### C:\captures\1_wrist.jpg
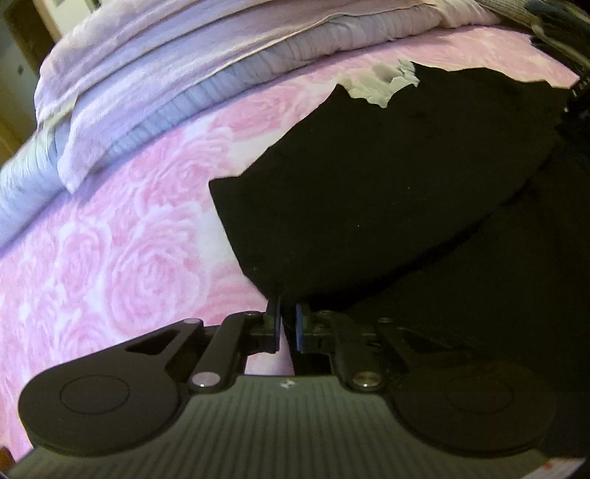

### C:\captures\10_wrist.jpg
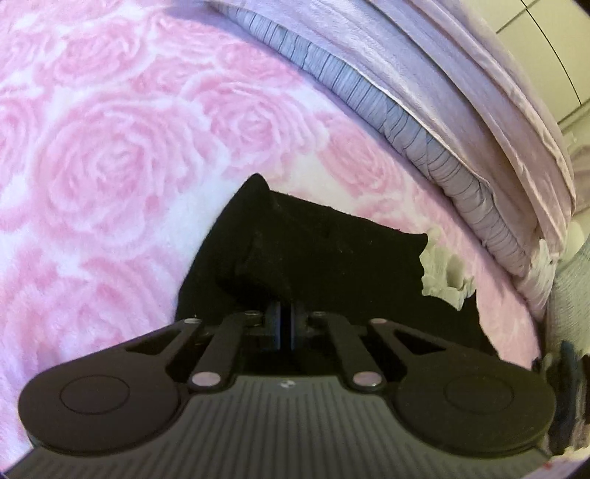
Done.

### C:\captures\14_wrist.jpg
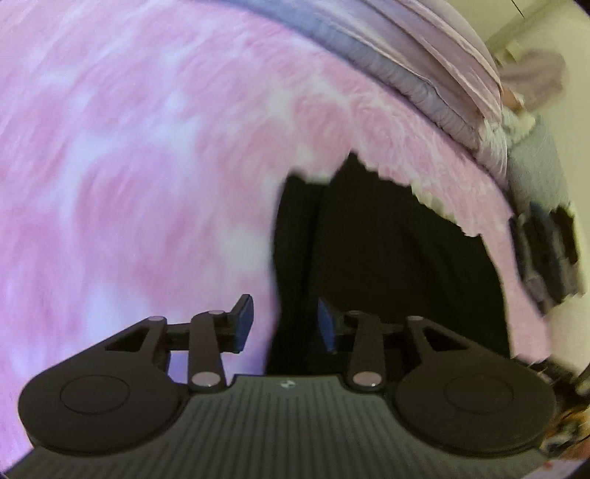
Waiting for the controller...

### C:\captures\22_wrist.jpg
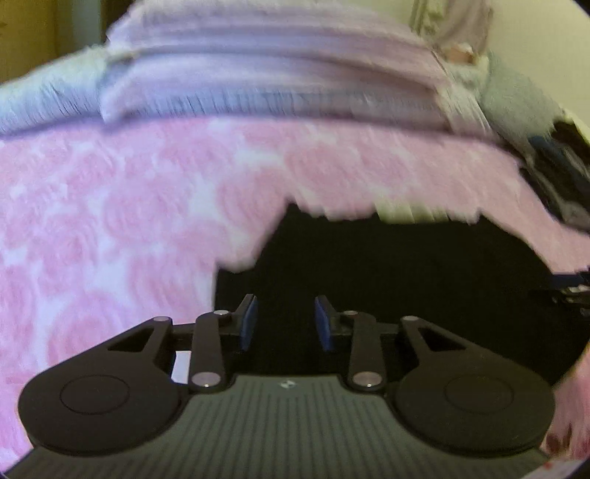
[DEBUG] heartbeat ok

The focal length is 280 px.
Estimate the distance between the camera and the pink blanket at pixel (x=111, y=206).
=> Roughly 30.5 centimeters
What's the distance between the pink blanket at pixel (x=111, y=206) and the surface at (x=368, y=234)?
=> Roughly 32.0 centimeters
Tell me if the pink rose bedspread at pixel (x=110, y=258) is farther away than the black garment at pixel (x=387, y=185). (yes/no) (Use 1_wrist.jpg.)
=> Yes
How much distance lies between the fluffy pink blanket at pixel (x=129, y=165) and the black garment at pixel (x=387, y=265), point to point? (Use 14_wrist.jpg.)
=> Roughly 25.8 centimeters
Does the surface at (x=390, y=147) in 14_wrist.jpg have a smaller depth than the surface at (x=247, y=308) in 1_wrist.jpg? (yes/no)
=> No
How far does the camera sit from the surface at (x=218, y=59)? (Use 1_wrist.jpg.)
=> Roughly 34.8 centimeters
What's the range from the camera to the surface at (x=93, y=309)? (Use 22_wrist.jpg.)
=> Roughly 20.8 centimeters
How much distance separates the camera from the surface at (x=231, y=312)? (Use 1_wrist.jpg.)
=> Roughly 19.2 centimeters
